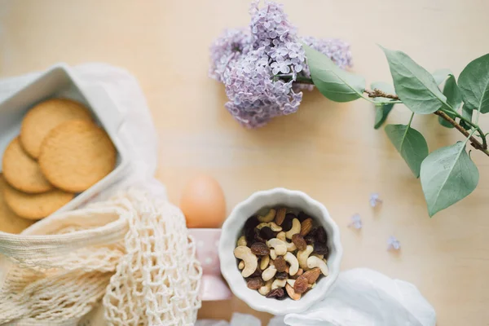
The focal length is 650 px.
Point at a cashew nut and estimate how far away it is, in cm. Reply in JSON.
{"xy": [247, 260], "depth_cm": 51.7}
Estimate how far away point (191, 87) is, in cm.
56.8
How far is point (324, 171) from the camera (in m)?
0.560
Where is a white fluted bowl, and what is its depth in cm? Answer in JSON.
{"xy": [235, 232], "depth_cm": 52.0}
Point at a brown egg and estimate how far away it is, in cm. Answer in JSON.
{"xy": [203, 203], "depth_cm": 53.3}
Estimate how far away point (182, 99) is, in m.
0.567
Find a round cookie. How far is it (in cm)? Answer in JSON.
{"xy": [77, 156], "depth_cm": 53.6}
